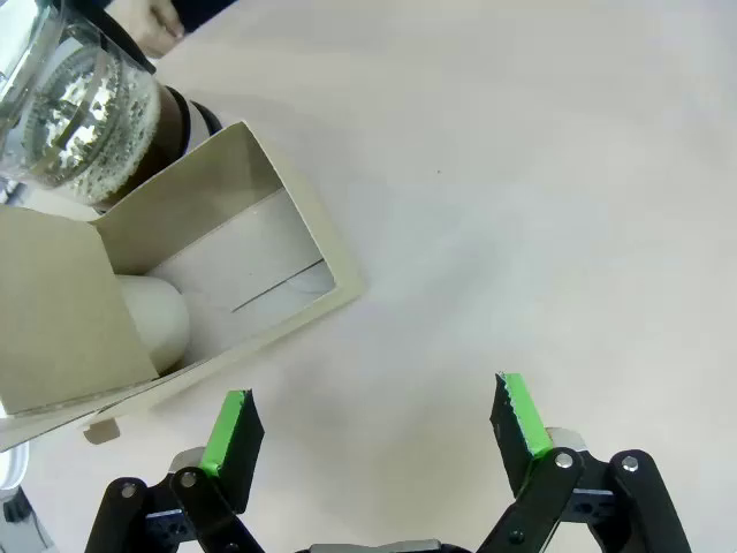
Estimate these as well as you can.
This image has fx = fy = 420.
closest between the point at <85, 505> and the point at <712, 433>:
The point at <712, 433>.
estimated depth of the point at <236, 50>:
26.9 cm.
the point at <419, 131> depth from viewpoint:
24.5 cm.
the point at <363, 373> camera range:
23.8 cm.
